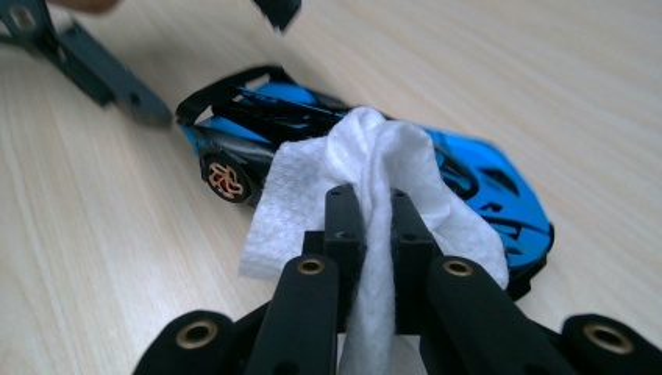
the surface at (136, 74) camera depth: 22.2 centimetres
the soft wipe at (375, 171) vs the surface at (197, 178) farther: the surface at (197, 178)
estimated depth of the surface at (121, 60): 23.2 centimetres
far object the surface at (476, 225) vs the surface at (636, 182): the surface at (636, 182)
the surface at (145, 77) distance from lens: 22.1 centimetres
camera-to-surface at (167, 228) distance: 15.4 centimetres
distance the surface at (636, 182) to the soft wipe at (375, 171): 15.6 centimetres
